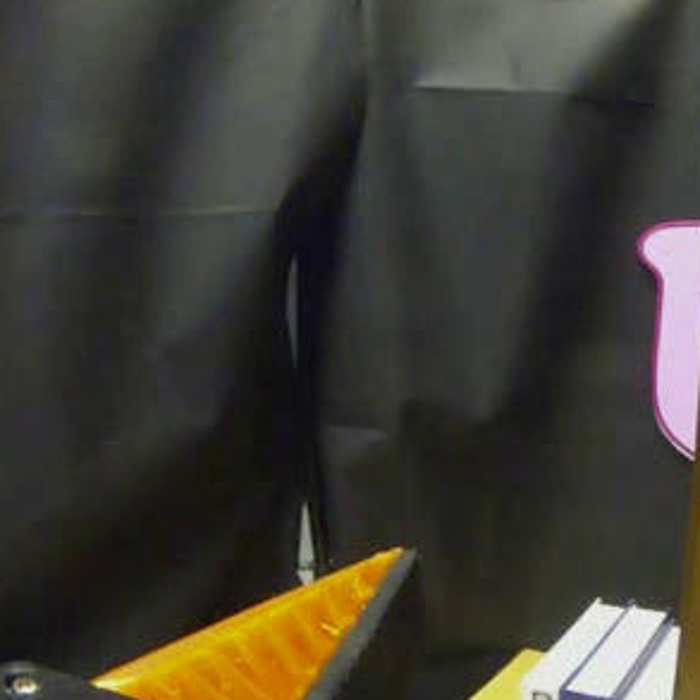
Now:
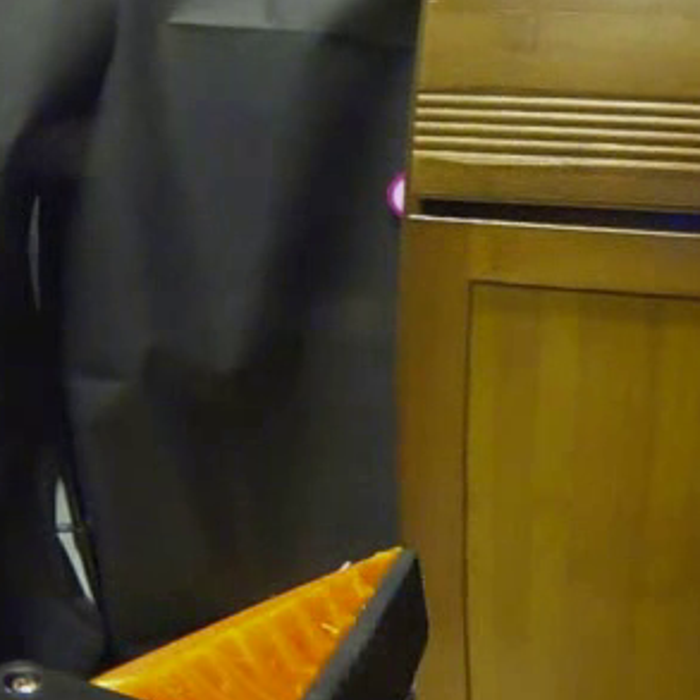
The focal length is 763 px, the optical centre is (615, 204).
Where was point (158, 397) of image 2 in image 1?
[414, 445]
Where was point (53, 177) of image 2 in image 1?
[313, 238]
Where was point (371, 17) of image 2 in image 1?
[614, 77]
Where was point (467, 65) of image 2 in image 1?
out of view
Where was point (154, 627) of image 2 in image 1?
hidden
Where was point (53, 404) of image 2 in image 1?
[306, 453]
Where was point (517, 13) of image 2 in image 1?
out of view
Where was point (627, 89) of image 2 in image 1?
out of view
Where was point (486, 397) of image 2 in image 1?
out of view
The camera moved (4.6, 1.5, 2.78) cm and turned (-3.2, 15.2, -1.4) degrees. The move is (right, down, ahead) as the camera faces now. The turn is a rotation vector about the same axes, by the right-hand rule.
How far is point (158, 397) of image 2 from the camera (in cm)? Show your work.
In image 1: (414, 445)
Lens distortion: too large to triangulate
Depth ≈ 59.3 cm
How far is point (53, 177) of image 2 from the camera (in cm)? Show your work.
In image 1: (313, 238)
Lens distortion: too large to triangulate
Depth ≈ 52.3 cm
